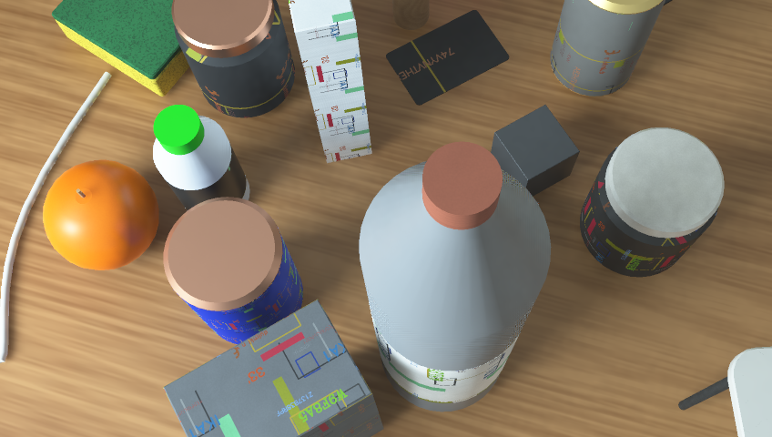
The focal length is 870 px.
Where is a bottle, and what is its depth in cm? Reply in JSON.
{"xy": [452, 274], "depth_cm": 35.6}
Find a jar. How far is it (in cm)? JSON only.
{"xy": [236, 53], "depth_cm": 59.7}
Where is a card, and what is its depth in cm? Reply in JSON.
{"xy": [447, 56], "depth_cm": 69.7}
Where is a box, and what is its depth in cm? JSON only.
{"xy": [279, 386], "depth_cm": 45.5}
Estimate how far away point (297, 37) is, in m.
0.50
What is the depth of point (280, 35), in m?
0.62
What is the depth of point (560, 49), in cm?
65.2
